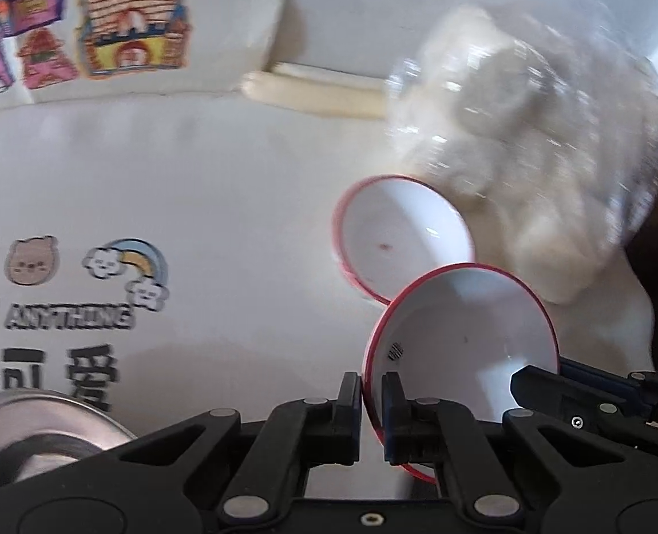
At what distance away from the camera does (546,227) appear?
24.6 cm

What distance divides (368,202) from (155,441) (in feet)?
0.70

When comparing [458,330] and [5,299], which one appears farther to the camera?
[5,299]

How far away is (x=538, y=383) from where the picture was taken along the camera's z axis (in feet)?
0.50

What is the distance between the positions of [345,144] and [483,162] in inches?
4.16

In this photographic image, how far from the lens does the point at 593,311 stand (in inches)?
12.07

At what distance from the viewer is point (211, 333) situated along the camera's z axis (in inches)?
9.39

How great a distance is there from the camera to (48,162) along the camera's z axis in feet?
0.82

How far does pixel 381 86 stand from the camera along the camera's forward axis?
12.24 inches

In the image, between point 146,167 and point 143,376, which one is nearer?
point 143,376

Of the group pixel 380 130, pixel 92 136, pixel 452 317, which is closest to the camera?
pixel 452 317

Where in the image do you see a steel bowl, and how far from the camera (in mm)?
(30, 442), 169 mm

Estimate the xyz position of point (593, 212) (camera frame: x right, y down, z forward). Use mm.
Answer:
(157, -34, 220)

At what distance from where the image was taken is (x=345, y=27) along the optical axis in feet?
0.90

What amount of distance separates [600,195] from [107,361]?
30.2 centimetres

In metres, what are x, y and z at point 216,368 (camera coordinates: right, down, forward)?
(-0.064, 0.056, 0.231)

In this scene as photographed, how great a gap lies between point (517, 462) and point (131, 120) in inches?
12.21

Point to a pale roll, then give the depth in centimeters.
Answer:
(310, 93), 29.8 centimeters

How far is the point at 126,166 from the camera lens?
0.867 feet
